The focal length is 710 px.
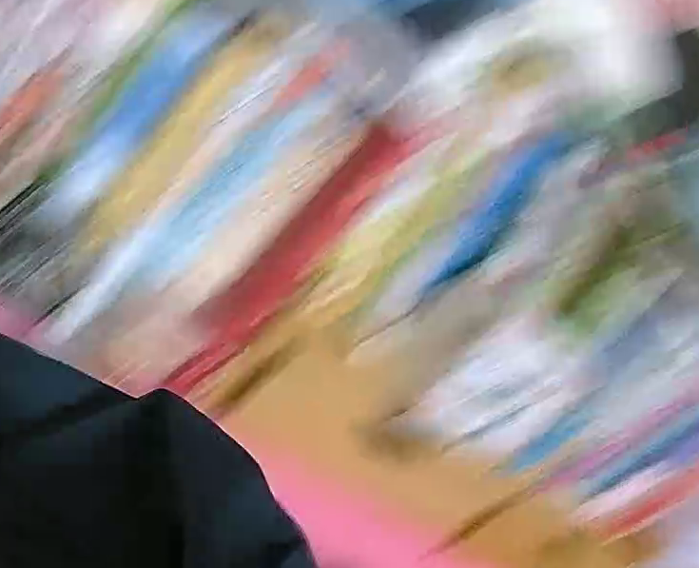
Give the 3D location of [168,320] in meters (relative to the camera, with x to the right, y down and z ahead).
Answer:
(-0.099, 0.019, 0.382)

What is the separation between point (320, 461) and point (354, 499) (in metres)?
0.041

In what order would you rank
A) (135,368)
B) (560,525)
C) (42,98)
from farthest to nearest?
1. (560,525)
2. (135,368)
3. (42,98)

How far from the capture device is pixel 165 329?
38.0 cm

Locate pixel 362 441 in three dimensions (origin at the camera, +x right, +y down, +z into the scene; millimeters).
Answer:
(10, 100, 450)

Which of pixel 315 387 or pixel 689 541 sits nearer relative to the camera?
pixel 315 387

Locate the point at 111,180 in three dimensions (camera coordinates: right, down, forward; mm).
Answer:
(-125, -58, 367)

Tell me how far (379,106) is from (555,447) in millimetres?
322

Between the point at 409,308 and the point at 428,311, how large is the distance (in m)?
0.020

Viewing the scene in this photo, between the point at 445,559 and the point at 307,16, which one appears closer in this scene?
the point at 307,16

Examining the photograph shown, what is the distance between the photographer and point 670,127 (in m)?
0.543

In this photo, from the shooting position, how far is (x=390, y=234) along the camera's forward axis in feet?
1.511

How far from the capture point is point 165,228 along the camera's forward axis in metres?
0.385

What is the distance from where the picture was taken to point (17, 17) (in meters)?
0.289

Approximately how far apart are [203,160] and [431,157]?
0.143 metres

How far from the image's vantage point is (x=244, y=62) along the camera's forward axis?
34.9 cm

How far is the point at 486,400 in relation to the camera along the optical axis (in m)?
0.466

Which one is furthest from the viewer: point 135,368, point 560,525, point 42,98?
point 560,525

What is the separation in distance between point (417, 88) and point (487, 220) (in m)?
0.139

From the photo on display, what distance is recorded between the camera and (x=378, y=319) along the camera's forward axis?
19.19 inches

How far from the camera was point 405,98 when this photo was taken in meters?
0.362

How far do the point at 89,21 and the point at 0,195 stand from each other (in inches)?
4.01

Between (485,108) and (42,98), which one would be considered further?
(485,108)
